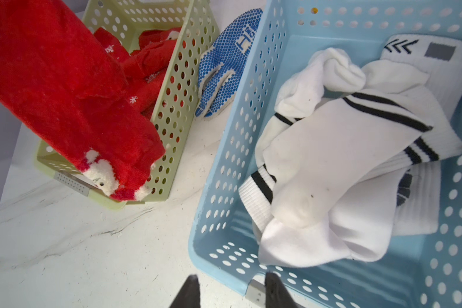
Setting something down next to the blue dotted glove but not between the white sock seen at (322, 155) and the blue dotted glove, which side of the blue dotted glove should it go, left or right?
Left.
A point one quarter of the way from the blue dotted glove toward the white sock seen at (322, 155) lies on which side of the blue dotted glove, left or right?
Right.
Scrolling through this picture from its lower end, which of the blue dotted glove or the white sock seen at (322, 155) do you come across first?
The white sock.
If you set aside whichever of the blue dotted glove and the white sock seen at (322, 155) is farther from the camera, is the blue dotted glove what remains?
No.
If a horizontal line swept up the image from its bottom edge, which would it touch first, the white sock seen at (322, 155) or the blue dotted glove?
The white sock.
